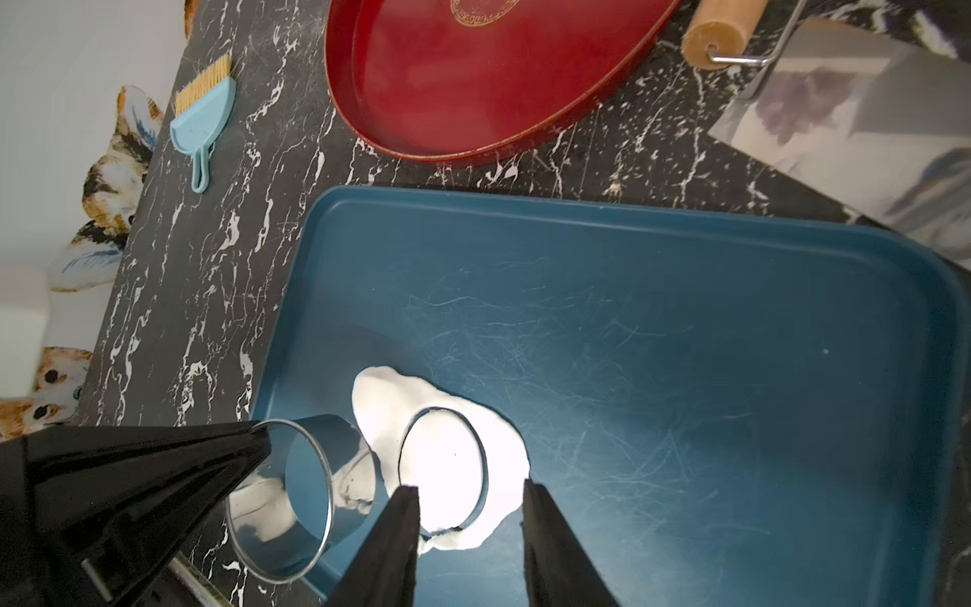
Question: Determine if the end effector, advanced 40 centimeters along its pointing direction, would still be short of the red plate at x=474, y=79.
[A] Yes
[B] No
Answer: B

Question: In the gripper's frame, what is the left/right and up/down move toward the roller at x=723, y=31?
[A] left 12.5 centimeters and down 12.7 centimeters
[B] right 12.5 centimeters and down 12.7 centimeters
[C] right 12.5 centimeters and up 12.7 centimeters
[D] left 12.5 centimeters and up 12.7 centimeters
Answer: C

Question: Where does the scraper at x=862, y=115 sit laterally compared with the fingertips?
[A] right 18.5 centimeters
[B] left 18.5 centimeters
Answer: A

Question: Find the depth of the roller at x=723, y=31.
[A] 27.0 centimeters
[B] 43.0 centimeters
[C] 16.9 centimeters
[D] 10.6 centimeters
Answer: C

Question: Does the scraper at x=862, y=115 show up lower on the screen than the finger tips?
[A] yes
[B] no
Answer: B

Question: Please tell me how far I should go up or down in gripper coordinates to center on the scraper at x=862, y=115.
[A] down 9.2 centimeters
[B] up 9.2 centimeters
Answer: B

